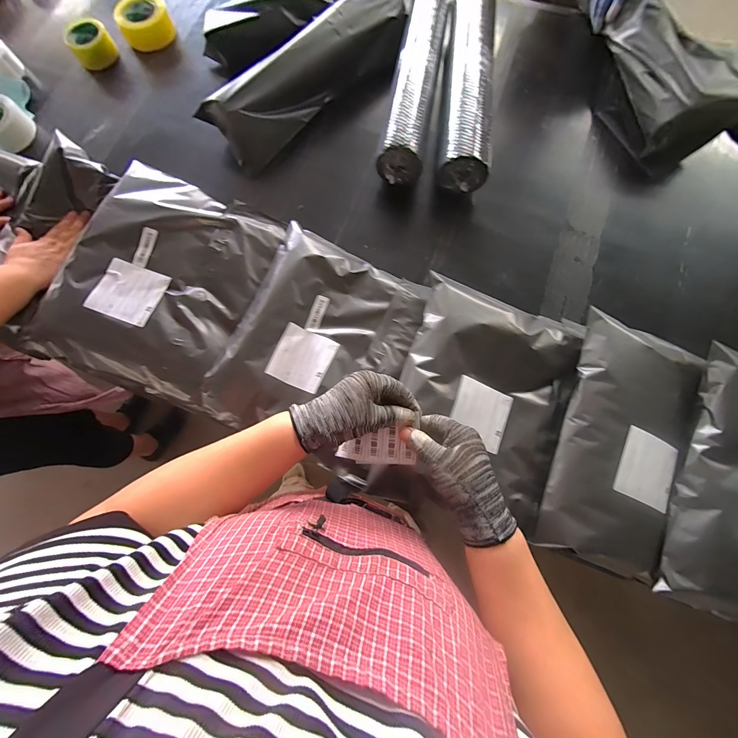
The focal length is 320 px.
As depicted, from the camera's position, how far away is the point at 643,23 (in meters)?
0.70

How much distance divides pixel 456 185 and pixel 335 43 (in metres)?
0.41

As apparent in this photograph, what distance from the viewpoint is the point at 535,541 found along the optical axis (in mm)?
480

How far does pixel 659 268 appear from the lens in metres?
0.66

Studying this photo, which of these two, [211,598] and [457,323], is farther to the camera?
[457,323]

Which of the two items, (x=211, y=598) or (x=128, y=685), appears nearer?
(x=128, y=685)

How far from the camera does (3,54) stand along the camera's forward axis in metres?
0.80

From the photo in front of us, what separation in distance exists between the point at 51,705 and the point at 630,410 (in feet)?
2.15

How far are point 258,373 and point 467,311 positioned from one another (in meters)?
0.36

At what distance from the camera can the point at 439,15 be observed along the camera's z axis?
28.83 inches

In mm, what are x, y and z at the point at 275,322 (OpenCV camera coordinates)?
(-162, -80, 553)

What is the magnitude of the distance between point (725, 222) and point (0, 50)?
5.769ft

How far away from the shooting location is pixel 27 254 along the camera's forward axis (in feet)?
1.95

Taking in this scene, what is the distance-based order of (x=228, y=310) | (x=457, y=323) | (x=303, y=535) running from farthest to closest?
(x=228, y=310) → (x=457, y=323) → (x=303, y=535)

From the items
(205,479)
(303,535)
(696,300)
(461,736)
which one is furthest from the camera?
(696,300)

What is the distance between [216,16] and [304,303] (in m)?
0.69

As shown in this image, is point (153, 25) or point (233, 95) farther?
point (153, 25)

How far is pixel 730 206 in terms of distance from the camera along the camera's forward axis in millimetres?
702

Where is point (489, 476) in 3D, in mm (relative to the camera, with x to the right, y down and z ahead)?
(126, 113, 336)

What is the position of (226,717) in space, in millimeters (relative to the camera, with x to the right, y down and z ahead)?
(-73, 177, 163)

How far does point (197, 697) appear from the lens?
0.544ft

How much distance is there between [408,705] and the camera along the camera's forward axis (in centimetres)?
19.1

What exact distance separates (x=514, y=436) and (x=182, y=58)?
4.097 ft
